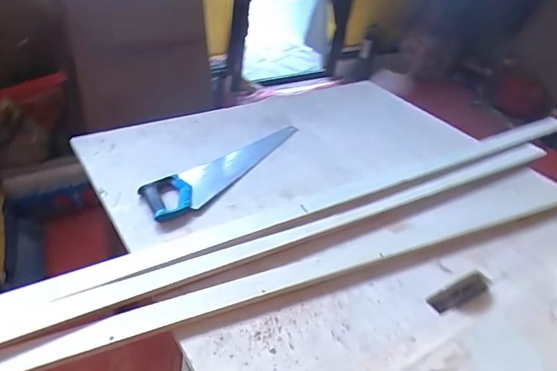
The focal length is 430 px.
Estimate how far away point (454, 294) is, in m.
0.912
